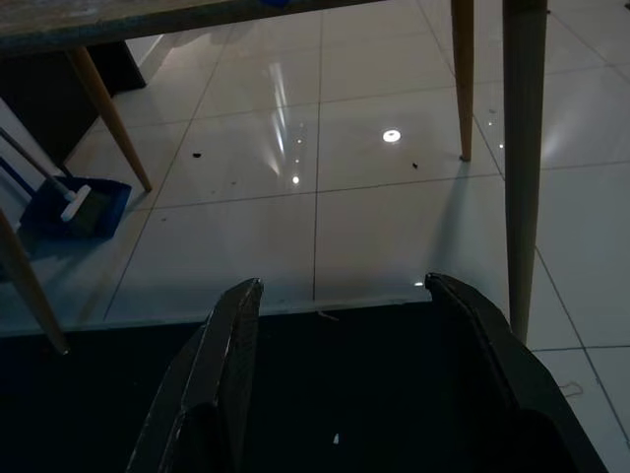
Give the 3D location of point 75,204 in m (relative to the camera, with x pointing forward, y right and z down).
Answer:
(1.218, -0.736, -0.086)

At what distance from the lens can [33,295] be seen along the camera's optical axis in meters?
0.859

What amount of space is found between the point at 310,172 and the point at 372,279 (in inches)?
18.84

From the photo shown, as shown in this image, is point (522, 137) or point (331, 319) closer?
point (522, 137)

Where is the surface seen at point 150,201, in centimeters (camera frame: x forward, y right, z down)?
(134.8, -56.3, -10.5)

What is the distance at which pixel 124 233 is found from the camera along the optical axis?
1259mm

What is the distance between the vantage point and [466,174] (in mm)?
1204

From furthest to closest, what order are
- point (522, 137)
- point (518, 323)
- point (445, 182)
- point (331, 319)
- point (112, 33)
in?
point (445, 182)
point (331, 319)
point (518, 323)
point (522, 137)
point (112, 33)

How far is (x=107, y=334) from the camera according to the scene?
1.001m

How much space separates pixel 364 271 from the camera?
1019 mm

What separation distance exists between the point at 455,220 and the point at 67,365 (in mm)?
1038

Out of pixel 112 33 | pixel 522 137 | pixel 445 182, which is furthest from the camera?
pixel 445 182

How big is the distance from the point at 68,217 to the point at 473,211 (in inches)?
45.56

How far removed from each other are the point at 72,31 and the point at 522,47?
1.592ft

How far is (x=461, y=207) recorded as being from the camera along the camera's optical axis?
1.119 m

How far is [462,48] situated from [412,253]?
1.622 ft

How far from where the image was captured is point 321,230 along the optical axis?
114.2 cm

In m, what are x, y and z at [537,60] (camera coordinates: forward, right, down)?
(0.468, 0.254, -0.199)

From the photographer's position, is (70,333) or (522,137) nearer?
(522,137)

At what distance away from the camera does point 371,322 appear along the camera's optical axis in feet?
2.997

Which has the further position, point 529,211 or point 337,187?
point 337,187

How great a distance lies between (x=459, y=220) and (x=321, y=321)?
1.535 ft

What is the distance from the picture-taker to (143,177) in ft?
4.353
